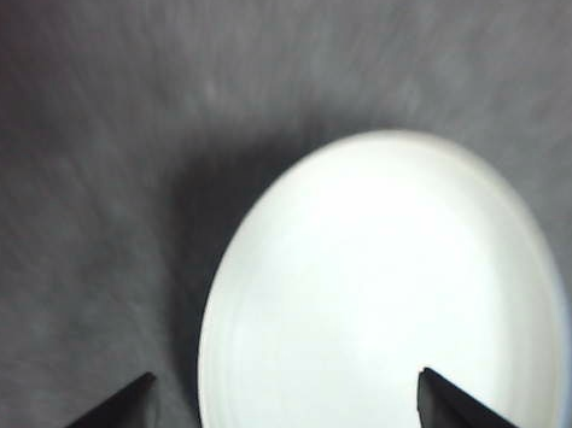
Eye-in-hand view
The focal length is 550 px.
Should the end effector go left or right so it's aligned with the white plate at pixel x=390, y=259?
right
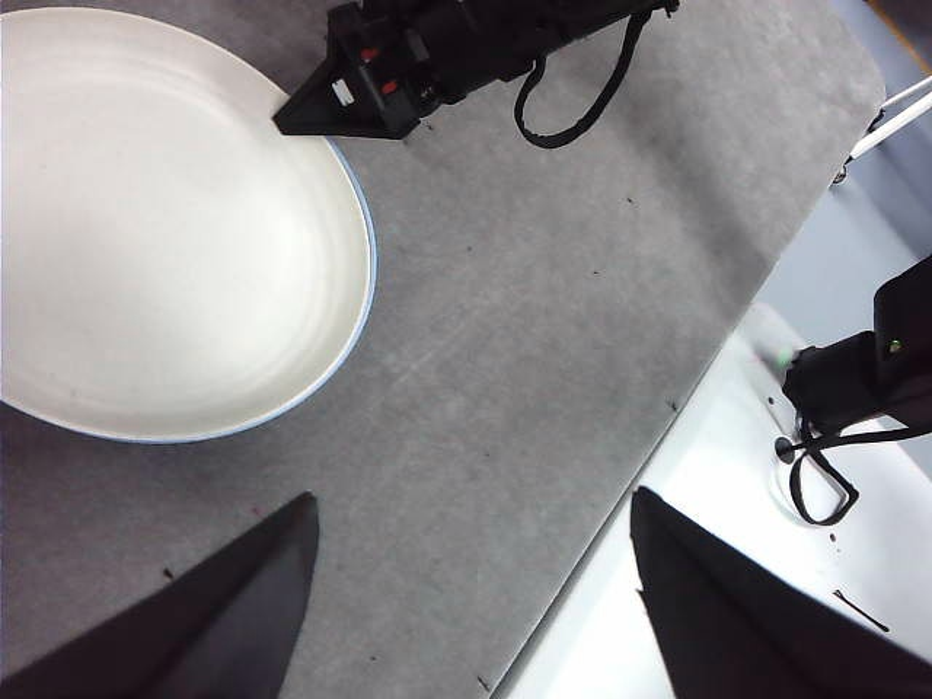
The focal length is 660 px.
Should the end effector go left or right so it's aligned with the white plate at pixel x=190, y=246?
left
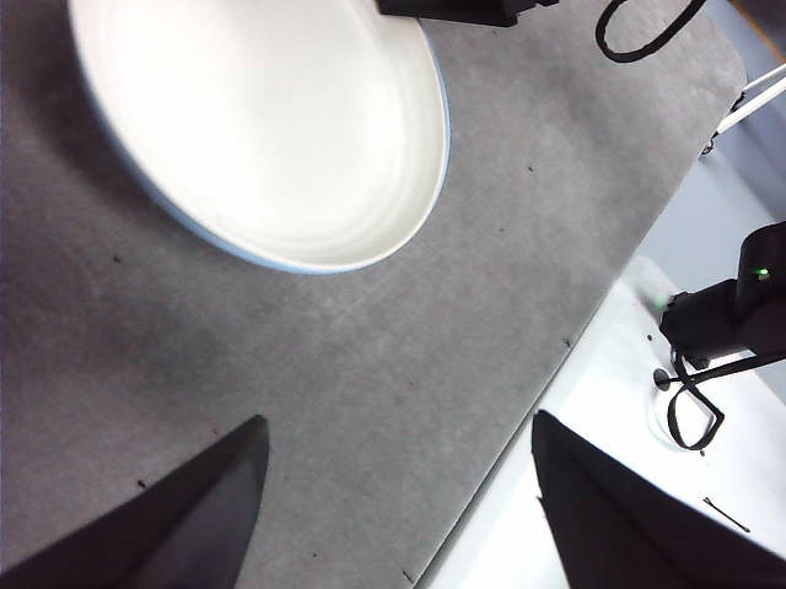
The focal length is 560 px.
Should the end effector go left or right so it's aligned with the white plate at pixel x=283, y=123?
left
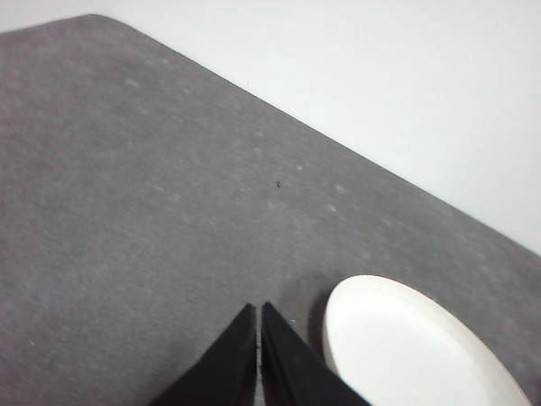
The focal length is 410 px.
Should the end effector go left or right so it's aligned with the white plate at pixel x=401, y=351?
right
